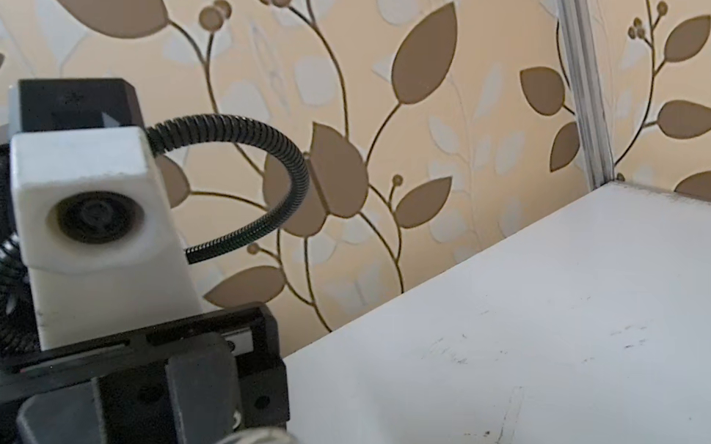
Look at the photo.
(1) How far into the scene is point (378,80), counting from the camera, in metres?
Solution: Depth: 0.73 metres.
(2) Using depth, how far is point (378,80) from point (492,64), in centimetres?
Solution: The distance is about 19 centimetres.
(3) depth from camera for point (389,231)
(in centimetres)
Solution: That's 78 centimetres.
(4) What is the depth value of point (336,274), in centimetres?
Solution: About 77 centimetres.
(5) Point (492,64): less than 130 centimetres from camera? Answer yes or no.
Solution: yes
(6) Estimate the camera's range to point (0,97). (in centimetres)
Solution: The depth is 63 centimetres.
